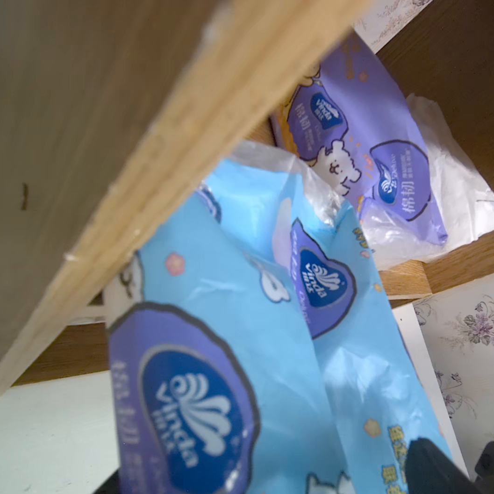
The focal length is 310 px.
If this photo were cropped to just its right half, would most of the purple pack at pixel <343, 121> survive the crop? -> Yes
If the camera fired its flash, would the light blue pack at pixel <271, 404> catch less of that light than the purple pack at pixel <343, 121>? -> No
